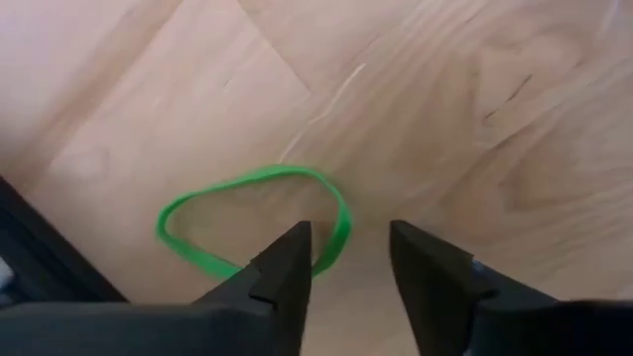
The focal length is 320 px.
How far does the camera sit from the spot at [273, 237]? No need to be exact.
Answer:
approximately 12 cm
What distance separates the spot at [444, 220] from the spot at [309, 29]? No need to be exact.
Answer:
approximately 7 cm
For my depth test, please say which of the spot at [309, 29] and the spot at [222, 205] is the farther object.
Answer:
the spot at [222, 205]
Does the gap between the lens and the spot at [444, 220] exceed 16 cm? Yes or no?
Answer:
no
